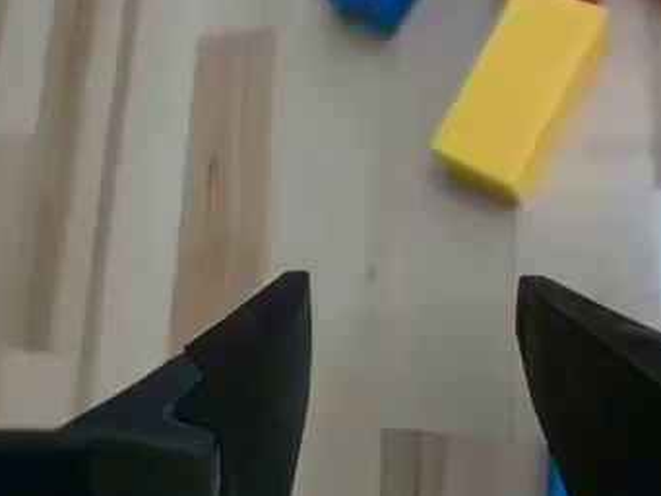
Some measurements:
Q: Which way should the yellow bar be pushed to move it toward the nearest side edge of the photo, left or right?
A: right
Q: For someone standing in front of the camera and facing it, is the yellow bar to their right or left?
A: left
